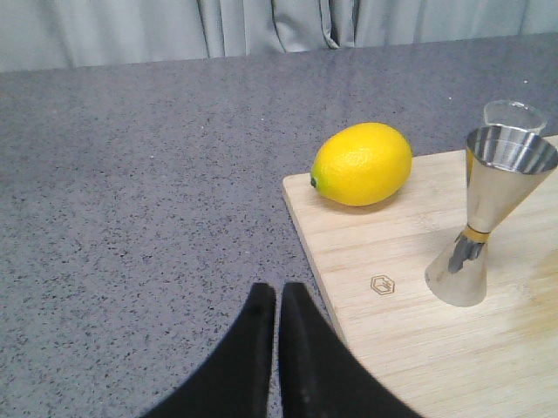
Query: Looking through the camera, which side of the jigger @ 510,160 does the lemon @ 361,165 not sit on, right or left?
Result: right
Query: To shift the view from the lemon @ 361,165 toward the jigger @ 510,160, should the camera pan right or left?
Result: right
